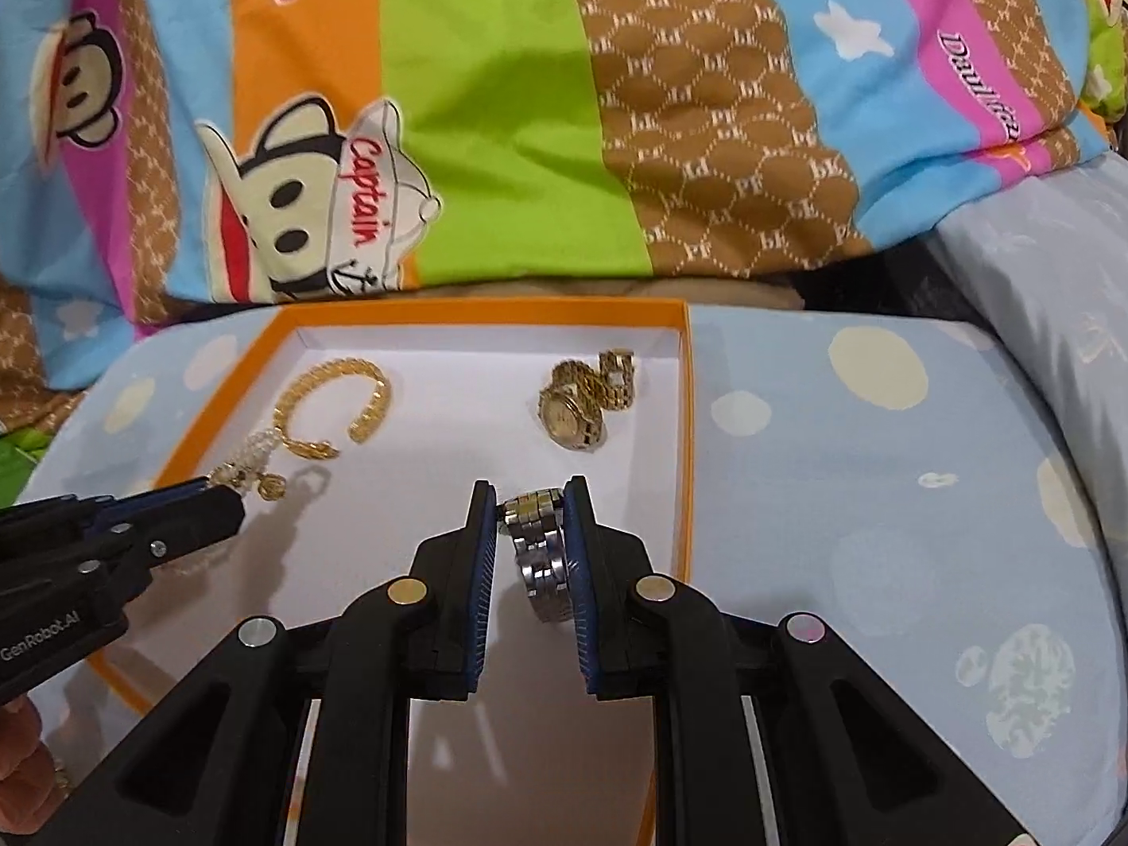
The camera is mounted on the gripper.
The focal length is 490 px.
[request] narrower than 6.7 centimeters, the gold watch @ [578, 395]?
Options: No | Yes
[reply] Yes
[request] which is nearer, the silver watch @ [529, 521] or the gold watch @ [578, 395]
Options: the silver watch | the gold watch
[reply] the silver watch
[request] Looking at this photo, what's the depth of the orange-rimmed white box?
Options: 5.1 centimeters | 10.5 centimeters
[reply] 10.5 centimeters
